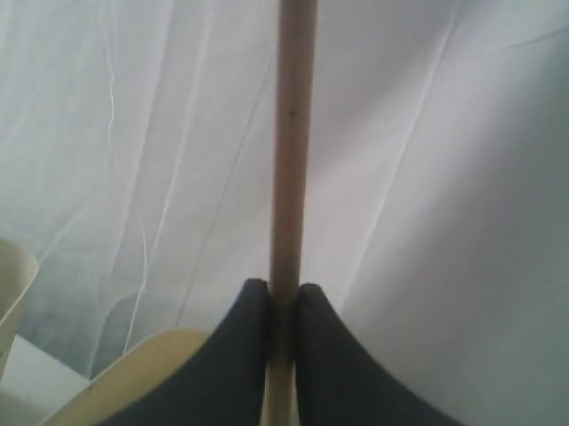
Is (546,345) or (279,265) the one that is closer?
(279,265)

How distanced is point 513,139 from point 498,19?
0.311 ft

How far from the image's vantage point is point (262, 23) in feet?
1.403

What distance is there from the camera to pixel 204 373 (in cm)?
7.2

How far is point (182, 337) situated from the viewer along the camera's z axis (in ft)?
1.221

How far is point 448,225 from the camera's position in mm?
390

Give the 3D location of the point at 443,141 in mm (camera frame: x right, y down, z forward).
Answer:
(137, -46, 379)

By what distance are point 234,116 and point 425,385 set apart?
1.057 feet

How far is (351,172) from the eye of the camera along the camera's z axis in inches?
16.44

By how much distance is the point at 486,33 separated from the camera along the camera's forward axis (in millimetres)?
348

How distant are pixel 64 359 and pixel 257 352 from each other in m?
0.643

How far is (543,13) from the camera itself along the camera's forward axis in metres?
0.328

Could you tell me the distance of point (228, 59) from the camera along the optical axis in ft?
1.469

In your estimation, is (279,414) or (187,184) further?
(187,184)

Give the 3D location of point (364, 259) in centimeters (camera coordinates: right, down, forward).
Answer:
(7.8, 6.3, 42.4)

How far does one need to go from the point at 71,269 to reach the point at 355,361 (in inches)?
23.11

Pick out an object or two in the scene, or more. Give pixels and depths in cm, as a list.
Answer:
- wooden chopstick [293,132]: 9.6 cm

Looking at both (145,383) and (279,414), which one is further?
(145,383)
